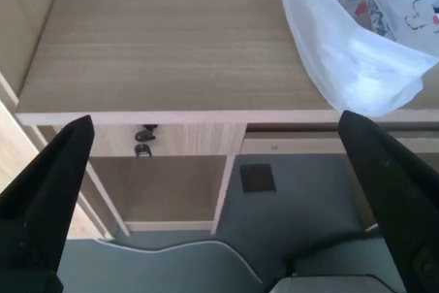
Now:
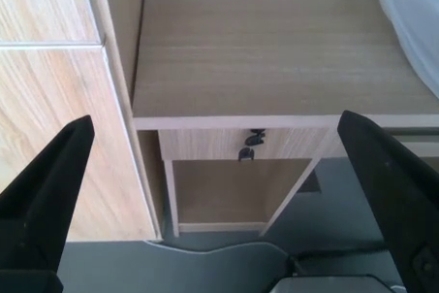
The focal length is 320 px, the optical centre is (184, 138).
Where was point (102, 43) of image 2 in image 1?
out of view
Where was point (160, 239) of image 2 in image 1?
[110, 237]
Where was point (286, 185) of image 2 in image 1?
[219, 183]
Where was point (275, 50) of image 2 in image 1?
[172, 47]
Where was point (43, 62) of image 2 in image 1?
out of view
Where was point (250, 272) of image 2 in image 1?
[198, 270]
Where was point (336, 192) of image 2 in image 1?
[290, 191]
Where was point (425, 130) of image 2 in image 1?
[328, 126]
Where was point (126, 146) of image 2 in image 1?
[27, 143]
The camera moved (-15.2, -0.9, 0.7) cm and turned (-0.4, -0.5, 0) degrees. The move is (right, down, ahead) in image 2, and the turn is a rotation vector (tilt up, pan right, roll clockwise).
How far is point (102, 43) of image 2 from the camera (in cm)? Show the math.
Same point in image 1: out of view, so can't triangulate
Estimated depth ~ 32.4 cm
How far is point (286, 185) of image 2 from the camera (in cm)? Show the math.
Same point in image 1: (219, 183)
Lens distortion: small
With the camera's turn undone = (219, 183) rotated by (0.4, 0.5, 0) degrees = (222, 181)
Disparity in x = 222 - 286 = -64 px
Pixels from centre = 222 - 184 = 38 px
Depth = (focal length * move right - pixels from centre * move ahead) / disparity = (320 * (-15.2) - 38 * 0.7) / (-64) = (-4864 - 26.6) / (-64) = -4890.6 / (-64) = 76.4 cm
